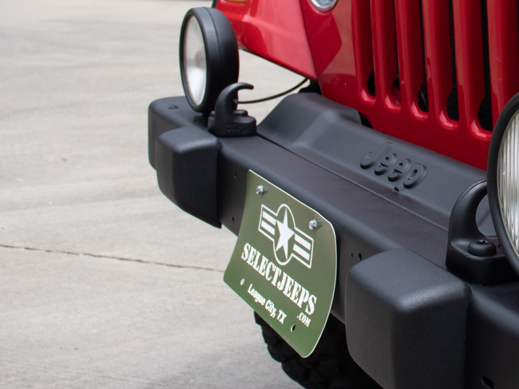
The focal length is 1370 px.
The green license plate at (285, 264) appears at a camera distance of 1.36 m.
